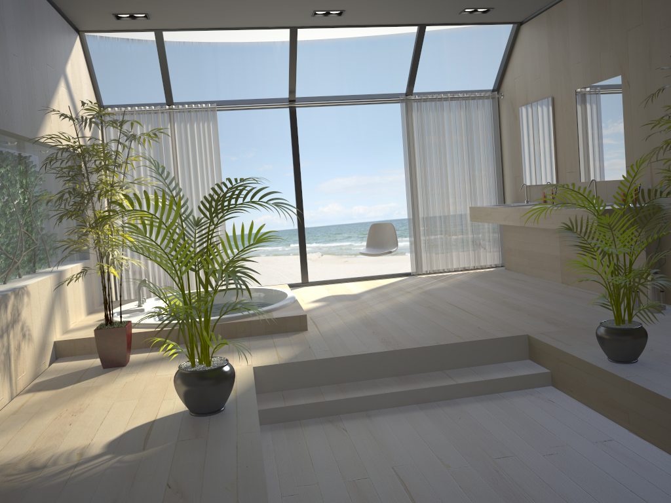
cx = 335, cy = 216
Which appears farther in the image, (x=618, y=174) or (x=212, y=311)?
(x=212, y=311)

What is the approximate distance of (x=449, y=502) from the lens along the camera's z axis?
2379 mm

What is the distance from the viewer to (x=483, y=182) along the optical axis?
6.89 meters

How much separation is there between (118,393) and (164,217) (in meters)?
3.26

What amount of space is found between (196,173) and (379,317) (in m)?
2.74

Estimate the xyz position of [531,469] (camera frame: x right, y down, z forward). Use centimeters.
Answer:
(88, 114, 260)

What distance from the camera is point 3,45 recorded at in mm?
3613

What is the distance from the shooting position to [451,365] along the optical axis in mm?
3803

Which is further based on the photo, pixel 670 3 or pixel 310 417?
pixel 670 3

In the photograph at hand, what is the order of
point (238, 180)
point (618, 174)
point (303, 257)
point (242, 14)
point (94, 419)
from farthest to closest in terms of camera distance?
point (238, 180)
point (303, 257)
point (242, 14)
point (618, 174)
point (94, 419)

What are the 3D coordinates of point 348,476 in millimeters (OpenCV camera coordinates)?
(59, 1191, 2659)

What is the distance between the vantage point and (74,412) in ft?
9.83

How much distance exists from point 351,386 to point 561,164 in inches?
135

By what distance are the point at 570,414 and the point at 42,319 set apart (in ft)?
11.1

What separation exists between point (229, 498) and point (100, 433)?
3.20ft

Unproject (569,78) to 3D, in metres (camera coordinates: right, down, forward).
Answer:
(2.22, -1.31, 5.52)

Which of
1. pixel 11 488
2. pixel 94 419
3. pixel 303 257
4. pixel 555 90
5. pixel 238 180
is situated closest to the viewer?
pixel 11 488

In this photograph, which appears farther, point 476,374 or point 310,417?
point 476,374

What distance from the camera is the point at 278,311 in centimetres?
464

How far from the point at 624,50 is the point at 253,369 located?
3.85m

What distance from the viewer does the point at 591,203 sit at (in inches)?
125

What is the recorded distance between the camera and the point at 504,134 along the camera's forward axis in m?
6.89

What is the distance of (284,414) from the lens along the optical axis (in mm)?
3349
